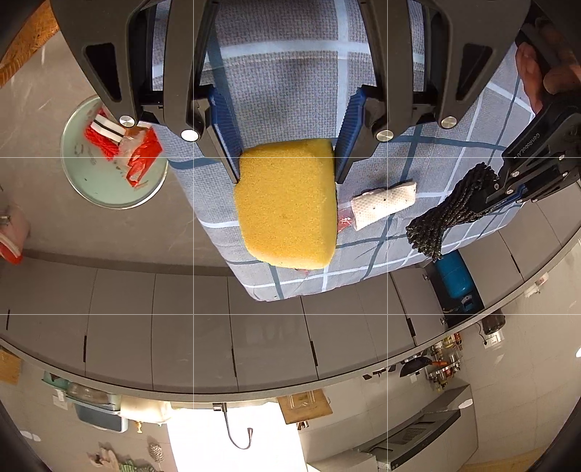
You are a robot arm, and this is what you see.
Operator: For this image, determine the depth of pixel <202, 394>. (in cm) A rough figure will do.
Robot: 78 centimeters
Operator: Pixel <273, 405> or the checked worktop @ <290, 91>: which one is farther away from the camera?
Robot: pixel <273, 405>
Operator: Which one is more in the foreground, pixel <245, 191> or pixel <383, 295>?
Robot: pixel <245, 191>
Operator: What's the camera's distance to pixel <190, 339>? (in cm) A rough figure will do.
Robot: 95 centimeters
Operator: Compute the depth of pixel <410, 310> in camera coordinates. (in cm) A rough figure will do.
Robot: 147 centimeters
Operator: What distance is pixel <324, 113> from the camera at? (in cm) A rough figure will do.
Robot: 19 centimeters
